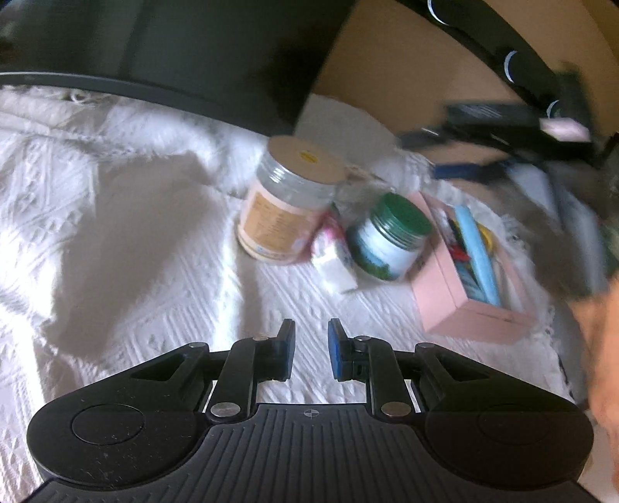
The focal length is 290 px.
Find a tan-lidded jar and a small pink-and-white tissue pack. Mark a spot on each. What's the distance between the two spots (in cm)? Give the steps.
Tan-lidded jar: at (286, 209), depth: about 22.6 cm
Small pink-and-white tissue pack: at (334, 259), depth: about 24.6 cm
Offset across the image: about 5.5 cm
Depth offset = 24.6 - 22.6 = 2.0 cm
Straight-line distance = sqrt(offset across the image^2 + depth offset^2) = sqrt(5.5^2 + 2.0^2) = 5.9 cm
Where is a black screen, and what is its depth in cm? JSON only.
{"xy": [194, 58], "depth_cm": 20.6}
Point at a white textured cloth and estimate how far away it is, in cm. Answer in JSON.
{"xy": [116, 251], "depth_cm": 19.4}
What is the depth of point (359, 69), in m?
0.328
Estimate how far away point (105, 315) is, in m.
0.166
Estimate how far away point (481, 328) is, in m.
0.301
